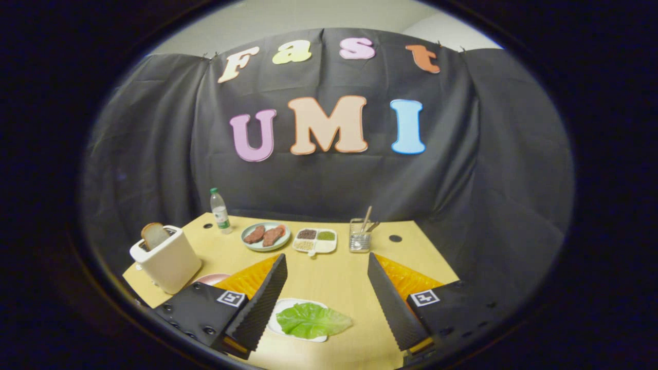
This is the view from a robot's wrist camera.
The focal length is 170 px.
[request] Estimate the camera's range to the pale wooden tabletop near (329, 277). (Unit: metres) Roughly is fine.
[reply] 0.44 m
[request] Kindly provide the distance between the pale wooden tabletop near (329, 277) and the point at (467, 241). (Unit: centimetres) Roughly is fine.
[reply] 76 cm
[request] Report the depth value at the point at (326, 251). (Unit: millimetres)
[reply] 545 mm
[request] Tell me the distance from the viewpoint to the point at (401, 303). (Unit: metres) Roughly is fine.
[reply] 0.06 m
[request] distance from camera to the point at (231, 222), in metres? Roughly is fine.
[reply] 0.75 m
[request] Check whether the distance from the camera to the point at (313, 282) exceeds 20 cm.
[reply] yes
